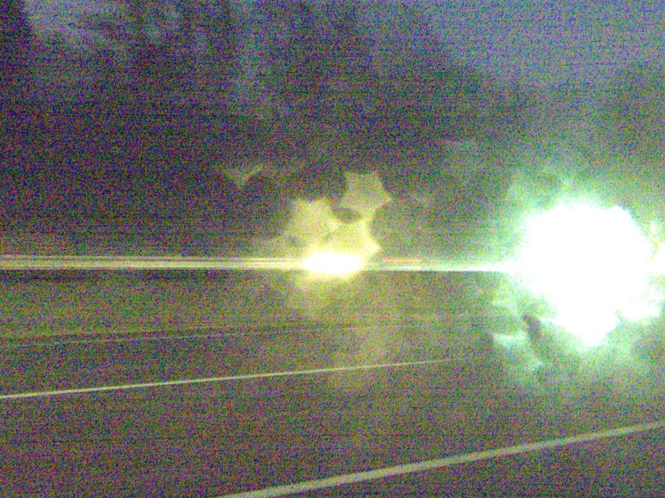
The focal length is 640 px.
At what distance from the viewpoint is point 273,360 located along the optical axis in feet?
27.5

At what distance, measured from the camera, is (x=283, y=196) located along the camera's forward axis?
45130 millimetres

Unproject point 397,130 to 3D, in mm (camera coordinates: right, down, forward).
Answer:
(5598, -9590, 53193)

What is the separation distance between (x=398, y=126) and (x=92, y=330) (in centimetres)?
4392

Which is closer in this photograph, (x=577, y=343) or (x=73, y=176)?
(x=577, y=343)

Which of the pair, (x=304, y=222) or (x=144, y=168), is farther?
(x=304, y=222)

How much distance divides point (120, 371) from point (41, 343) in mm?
2948

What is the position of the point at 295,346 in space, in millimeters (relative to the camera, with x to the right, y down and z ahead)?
(-525, 1416, 9722)

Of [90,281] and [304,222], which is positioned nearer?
[90,281]

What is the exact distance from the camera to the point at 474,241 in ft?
163

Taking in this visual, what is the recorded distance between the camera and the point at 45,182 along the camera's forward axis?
3716cm

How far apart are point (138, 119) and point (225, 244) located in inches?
536

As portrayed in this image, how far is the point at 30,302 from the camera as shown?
11.8m

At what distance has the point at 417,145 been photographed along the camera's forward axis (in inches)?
2061

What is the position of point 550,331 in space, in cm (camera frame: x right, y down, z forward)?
(404, 147, 1140)

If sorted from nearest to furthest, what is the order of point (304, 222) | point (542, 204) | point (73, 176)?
point (73, 176) → point (304, 222) → point (542, 204)

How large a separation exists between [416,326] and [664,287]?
10.3 m

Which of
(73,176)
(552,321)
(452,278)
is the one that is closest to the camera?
(552,321)

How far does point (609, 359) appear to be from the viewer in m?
8.59

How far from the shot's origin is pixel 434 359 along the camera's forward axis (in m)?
8.62

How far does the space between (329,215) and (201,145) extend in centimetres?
1026

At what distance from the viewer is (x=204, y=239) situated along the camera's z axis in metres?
40.8

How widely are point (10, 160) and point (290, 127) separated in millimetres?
26090
